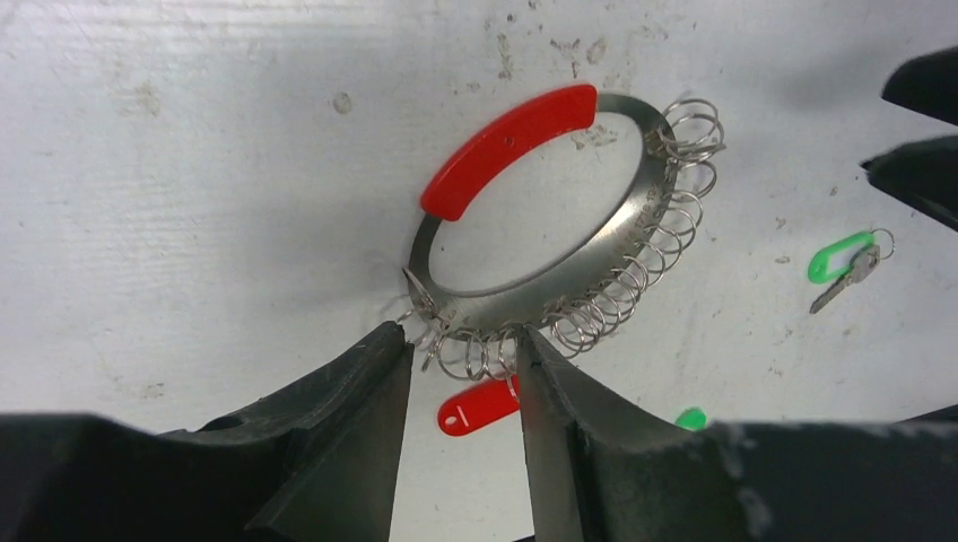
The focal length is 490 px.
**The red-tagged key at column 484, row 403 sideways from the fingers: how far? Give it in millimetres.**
9 mm to the right

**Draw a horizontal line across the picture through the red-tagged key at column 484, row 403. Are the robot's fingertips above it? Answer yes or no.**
yes

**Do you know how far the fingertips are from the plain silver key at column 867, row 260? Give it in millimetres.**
282 mm

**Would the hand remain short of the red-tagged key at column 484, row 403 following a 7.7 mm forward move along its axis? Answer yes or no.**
yes

